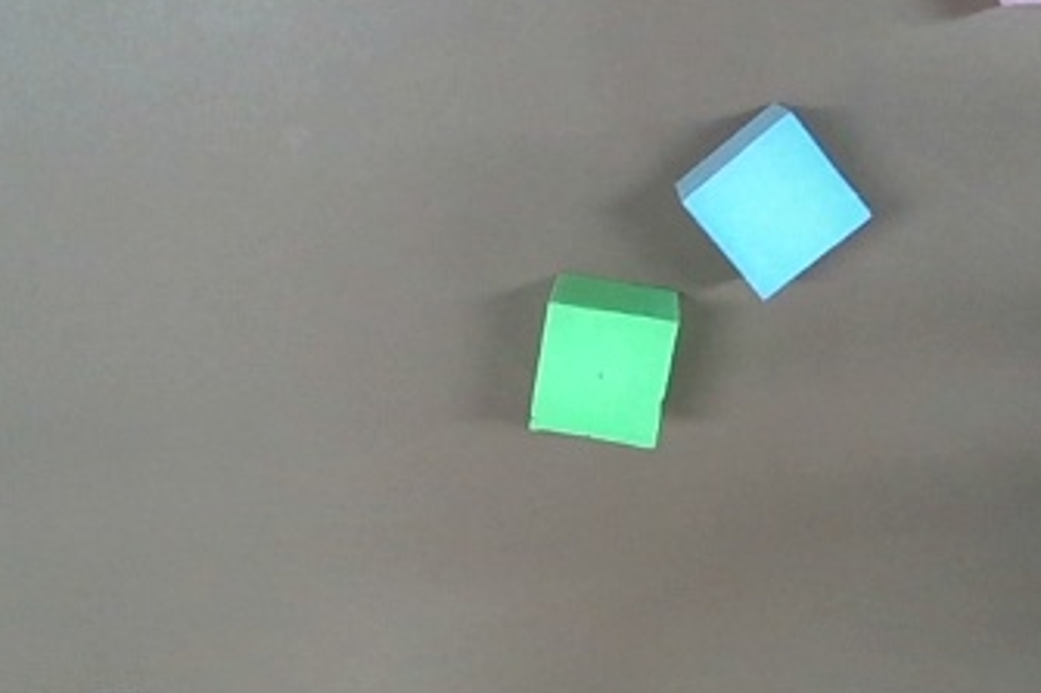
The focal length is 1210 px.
Operator: To swap the green cube at [610, 334] and the light blue block at [769, 194], which way should someone at the camera slide the green cube at [610, 334], right or left? Answer in JSON.
Robot: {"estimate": "right"}
Operator: If the robot finishes with the green cube at [610, 334] and moves on to the light blue block at [769, 194], is its sideways motion in the image to the right or left? Answer in JSON.
Robot: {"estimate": "right"}
Operator: If the items were listed from top to bottom as they appear in the image, would the light blue block at [769, 194] come after the green cube at [610, 334]? Answer in JSON.
Robot: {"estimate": "no"}
